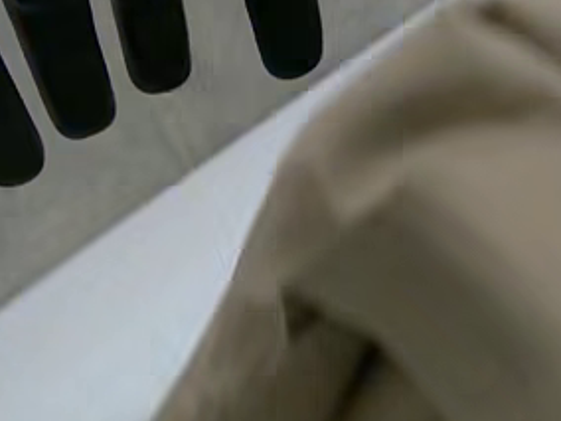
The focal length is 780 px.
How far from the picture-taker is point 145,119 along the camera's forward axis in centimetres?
61.8

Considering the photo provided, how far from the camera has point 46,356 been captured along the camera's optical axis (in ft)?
1.636

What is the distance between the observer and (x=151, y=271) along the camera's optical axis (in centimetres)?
53.6

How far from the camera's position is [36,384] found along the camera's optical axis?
479 mm

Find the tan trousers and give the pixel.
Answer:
[437,400]

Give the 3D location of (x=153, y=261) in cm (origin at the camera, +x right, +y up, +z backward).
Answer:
(-9.0, -3.7, -54.7)

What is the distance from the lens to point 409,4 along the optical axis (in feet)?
2.377

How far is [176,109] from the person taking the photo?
2.066ft

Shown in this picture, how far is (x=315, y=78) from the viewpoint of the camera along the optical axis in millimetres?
687

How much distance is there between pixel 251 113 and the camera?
26.03 inches

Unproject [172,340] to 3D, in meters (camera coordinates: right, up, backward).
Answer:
(-0.065, -0.079, -0.463)
